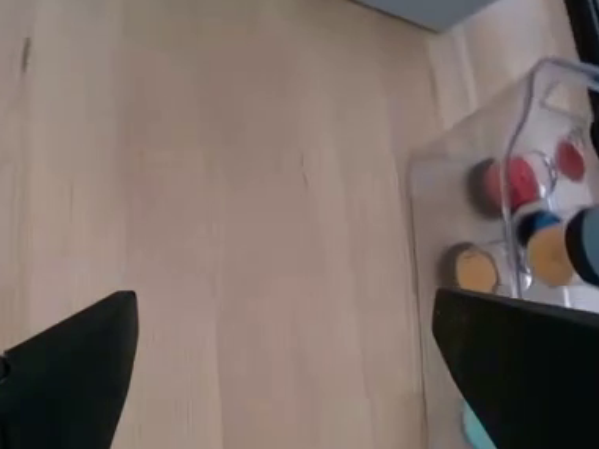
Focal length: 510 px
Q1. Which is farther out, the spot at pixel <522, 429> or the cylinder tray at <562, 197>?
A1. cylinder tray at <562, 197>

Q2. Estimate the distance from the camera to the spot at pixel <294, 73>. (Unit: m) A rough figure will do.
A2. 0.34

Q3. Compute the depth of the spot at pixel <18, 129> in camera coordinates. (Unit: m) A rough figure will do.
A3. 0.25

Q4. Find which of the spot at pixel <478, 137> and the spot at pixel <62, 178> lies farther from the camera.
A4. spot at pixel <478, 137>

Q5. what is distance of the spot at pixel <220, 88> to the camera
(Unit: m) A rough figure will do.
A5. 0.31

